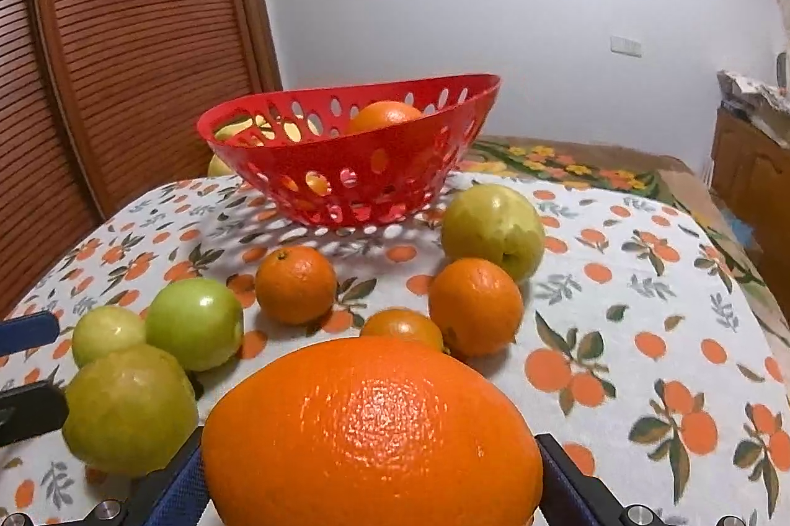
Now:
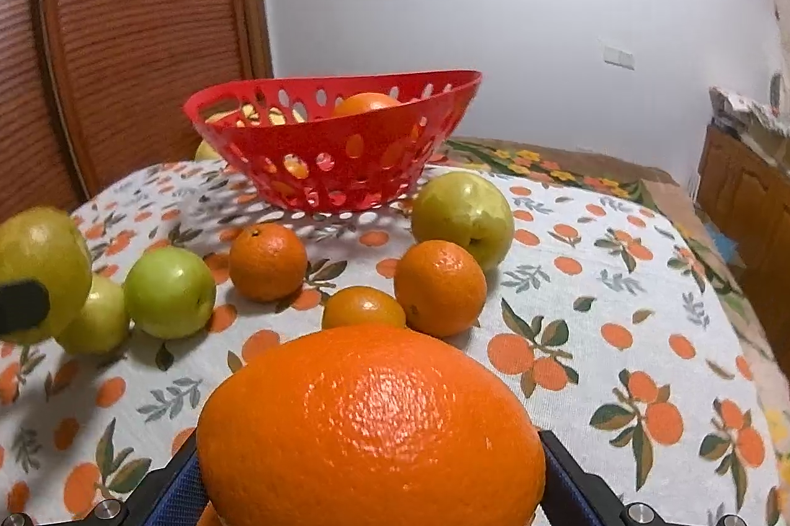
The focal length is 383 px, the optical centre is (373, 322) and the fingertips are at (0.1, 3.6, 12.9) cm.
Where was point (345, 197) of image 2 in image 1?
[369, 212]
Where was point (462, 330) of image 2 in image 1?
[500, 349]
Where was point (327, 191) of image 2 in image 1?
[350, 205]
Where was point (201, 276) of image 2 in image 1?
[228, 303]
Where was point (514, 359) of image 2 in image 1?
[551, 375]
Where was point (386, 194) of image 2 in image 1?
[411, 206]
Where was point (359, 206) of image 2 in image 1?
[384, 219]
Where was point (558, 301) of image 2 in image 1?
[591, 311]
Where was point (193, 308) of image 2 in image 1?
[223, 338]
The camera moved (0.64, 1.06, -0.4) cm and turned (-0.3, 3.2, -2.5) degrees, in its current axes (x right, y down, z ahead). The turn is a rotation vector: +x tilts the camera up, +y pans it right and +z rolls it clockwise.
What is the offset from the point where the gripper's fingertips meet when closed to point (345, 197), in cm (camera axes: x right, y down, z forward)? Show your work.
In image 1: (369, 212)
Lens distortion: too large to triangulate
Estimated depth ~ 26.9 cm
Right of the camera ~ -2.0 cm
Down from the camera ~ -9.1 cm
From the fingertips = (right, down, depth) - fingertips = (-2.0, -9.1, 26.9) - (0.1, 3.6, 12.9) = (-2.1, -12.7, 14.0) cm
Between the fingers? no
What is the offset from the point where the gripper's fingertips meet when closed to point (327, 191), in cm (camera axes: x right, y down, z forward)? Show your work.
In image 1: (350, 205)
Lens distortion: too large to triangulate
Estimated depth ~ 25.8 cm
Right of the camera ~ -3.2 cm
Down from the camera ~ -9.3 cm
From the fingertips = (right, down, depth) - fingertips = (-3.2, -9.3, 25.8) - (0.1, 3.6, 12.9) = (-3.3, -12.9, 12.9) cm
Between the fingers? no
